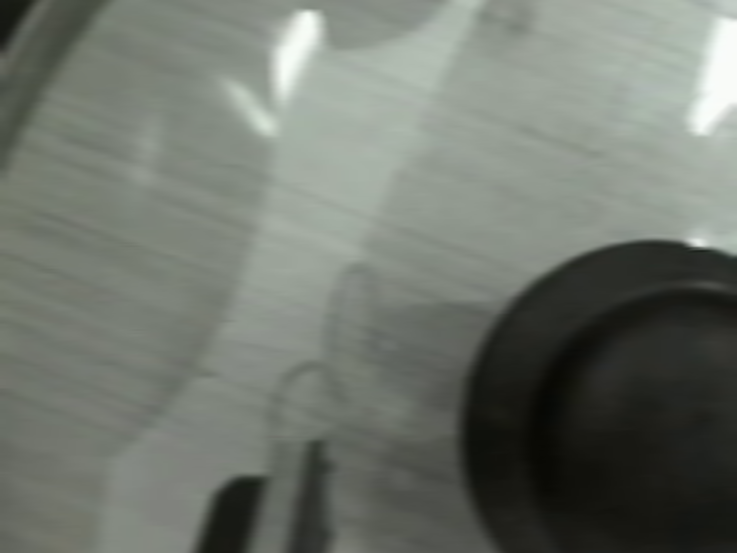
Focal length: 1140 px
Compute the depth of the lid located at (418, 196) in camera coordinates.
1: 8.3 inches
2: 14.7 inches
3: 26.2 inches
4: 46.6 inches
1
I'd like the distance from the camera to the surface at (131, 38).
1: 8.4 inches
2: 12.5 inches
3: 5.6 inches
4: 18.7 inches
1
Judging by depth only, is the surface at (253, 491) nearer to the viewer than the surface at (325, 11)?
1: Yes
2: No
1
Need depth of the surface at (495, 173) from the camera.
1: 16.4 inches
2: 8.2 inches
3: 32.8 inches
2
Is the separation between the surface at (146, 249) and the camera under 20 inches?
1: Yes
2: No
1
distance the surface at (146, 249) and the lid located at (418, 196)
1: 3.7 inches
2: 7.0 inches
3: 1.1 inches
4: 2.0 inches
4
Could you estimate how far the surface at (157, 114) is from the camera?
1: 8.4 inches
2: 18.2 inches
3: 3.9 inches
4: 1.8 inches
1
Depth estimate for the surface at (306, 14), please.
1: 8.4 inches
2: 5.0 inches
1
